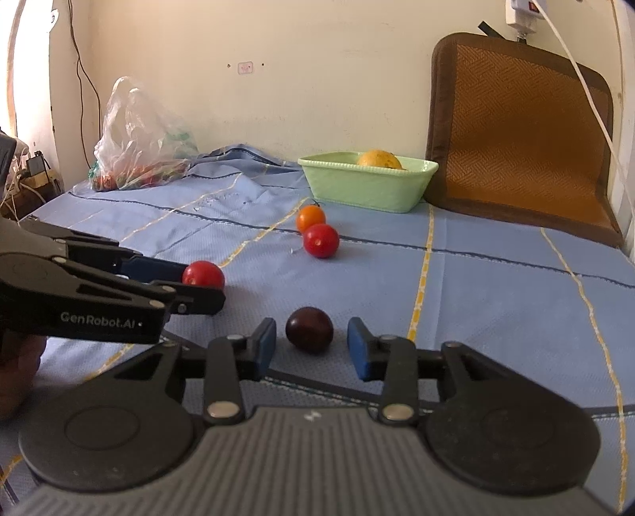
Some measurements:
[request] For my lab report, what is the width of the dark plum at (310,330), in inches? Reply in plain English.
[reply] For the dark plum at (310,330), the width is 1.0 in.
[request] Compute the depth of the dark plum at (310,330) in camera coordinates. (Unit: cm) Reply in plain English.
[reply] Seen from the camera, the dark plum at (310,330) lies at a depth of 14.6 cm.
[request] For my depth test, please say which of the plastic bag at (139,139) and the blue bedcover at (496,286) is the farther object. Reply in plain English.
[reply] Given the plastic bag at (139,139) and the blue bedcover at (496,286), the farther one from the lens is the plastic bag.
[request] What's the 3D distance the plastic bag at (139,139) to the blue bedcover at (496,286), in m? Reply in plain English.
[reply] Measured in 3D, the distance from the plastic bag at (139,139) to the blue bedcover at (496,286) is 0.597 m.
